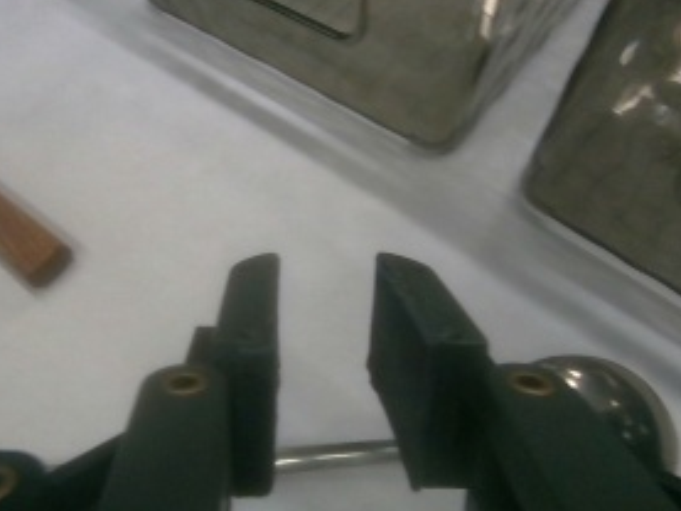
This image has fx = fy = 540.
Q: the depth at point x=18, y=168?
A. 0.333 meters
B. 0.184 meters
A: B.
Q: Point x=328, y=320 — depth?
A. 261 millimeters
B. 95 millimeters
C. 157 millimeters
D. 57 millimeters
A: C.
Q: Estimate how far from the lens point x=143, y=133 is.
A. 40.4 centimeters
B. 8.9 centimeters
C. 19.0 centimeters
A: C.
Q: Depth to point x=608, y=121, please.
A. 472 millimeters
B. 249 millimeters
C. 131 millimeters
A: C.
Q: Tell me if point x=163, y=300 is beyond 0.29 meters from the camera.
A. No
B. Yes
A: A.
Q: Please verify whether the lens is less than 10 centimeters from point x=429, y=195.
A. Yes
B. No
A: B.
